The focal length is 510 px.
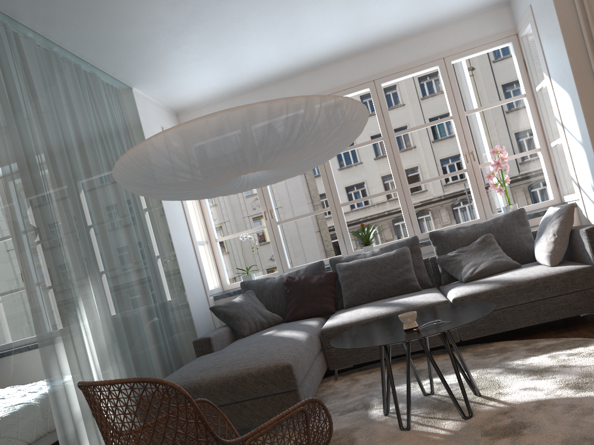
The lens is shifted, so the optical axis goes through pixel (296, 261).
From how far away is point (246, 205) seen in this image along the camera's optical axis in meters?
64.1

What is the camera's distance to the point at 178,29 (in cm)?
374

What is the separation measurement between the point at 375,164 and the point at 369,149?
1.78 meters

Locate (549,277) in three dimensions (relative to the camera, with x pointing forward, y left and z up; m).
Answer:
(3.46, -1.70, -0.11)

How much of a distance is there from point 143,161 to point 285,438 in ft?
5.33

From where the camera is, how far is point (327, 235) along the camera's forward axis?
61067 millimetres

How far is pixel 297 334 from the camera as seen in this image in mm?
3596

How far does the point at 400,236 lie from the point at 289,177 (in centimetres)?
5671

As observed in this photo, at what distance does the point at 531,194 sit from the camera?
49.9 m

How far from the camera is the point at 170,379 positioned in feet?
10.3

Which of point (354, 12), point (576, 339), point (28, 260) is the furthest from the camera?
point (354, 12)

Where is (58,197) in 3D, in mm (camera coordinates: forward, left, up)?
(3083, 1431, 380)

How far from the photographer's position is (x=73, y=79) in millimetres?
3609

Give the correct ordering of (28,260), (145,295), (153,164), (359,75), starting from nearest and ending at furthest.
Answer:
(153,164) < (28,260) < (145,295) < (359,75)

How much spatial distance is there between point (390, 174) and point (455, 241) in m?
55.9

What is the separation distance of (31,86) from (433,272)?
11.0 feet

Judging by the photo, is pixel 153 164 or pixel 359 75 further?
pixel 359 75

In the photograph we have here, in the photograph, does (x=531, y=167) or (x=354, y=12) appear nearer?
(x=354, y=12)

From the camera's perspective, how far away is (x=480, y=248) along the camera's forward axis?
164 inches

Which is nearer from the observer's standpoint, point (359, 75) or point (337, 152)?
point (337, 152)

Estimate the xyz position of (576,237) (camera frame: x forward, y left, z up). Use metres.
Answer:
(3.58, -1.95, 0.17)

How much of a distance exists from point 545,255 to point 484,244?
23.0 inches

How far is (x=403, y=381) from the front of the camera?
328 cm
